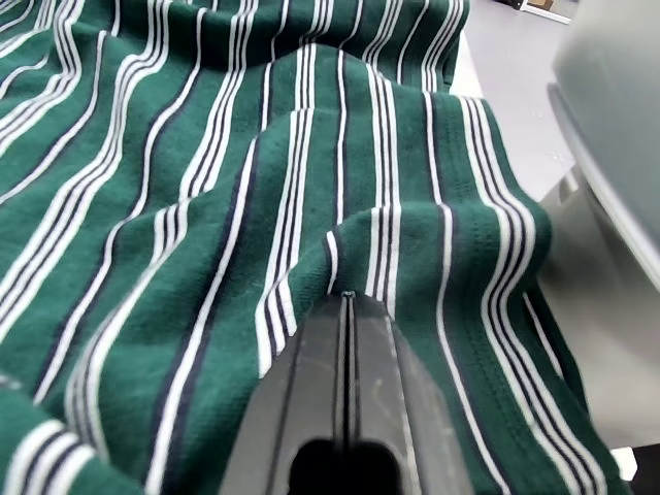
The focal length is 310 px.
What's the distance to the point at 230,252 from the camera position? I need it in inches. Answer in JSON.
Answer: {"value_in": 3.8}
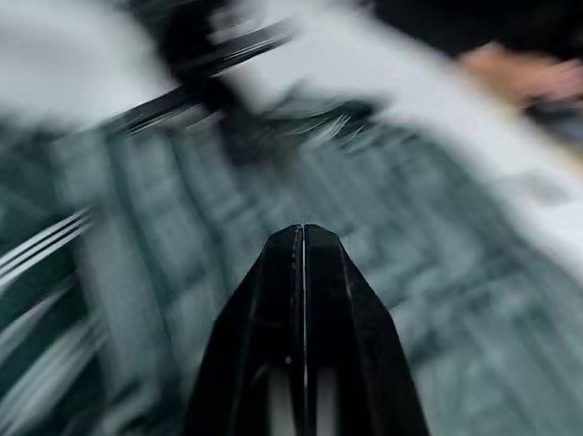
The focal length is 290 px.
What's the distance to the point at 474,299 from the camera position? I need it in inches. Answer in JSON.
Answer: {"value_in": 8.1}
